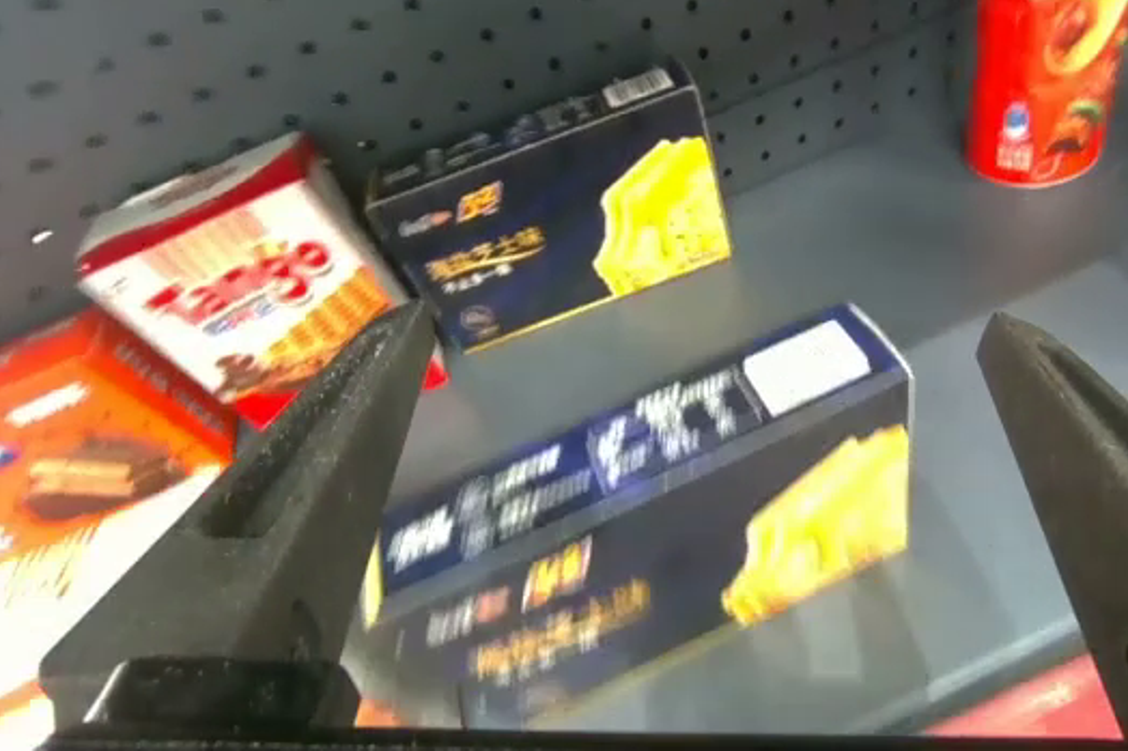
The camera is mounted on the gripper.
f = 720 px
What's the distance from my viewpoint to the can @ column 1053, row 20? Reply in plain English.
The camera depth at the can @ column 1053, row 20 is 0.310 m.
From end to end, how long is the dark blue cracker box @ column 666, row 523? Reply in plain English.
At full length, the dark blue cracker box @ column 666, row 523 measures close to 0.170 m.
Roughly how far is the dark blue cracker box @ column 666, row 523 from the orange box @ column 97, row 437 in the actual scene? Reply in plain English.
The distance separating the dark blue cracker box @ column 666, row 523 and the orange box @ column 97, row 437 is roughly 0.308 m.
